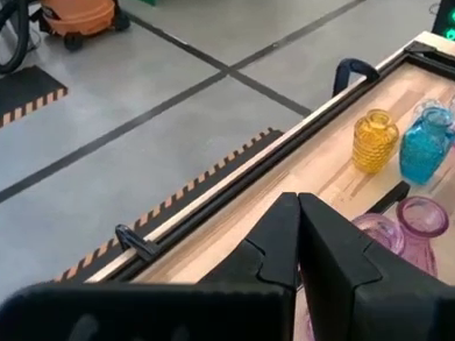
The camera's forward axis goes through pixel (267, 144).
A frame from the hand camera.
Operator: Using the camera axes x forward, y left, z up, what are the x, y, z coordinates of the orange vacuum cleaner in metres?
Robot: (2.660, 1.328, 0.935)
